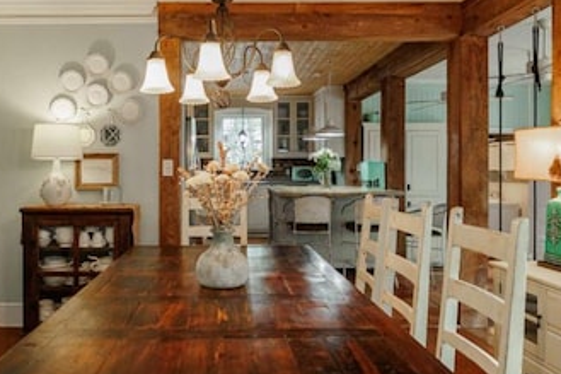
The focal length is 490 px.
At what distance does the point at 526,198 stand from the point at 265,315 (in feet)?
14.2

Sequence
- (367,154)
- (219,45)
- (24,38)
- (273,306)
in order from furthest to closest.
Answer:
(367,154) → (24,38) → (219,45) → (273,306)

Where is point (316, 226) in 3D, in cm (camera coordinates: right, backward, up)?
(34, -520, -40)

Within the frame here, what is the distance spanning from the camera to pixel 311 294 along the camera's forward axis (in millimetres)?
1774

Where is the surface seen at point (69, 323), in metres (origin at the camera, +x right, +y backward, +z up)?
(-0.61, -1.36, -0.39)

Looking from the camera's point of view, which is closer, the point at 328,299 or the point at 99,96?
the point at 328,299

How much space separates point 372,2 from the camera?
369 centimetres

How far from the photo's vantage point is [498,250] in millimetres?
1438

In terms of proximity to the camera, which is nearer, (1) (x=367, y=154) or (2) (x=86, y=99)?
(2) (x=86, y=99)

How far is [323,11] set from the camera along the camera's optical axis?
3646 mm

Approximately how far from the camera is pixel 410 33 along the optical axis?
150 inches

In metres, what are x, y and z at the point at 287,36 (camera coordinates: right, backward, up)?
(0.04, -3.68, 1.15)

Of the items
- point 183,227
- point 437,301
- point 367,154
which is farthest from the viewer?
point 367,154

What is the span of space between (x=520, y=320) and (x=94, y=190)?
3.09 meters

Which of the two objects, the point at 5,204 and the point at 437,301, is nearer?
the point at 5,204

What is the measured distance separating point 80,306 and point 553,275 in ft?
6.68

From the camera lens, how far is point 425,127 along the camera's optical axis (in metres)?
7.54

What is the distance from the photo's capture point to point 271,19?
362cm

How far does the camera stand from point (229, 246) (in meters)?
1.84

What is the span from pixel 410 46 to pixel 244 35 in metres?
2.32

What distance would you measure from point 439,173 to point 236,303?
641cm

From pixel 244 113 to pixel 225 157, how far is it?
266 inches

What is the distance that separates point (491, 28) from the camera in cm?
358
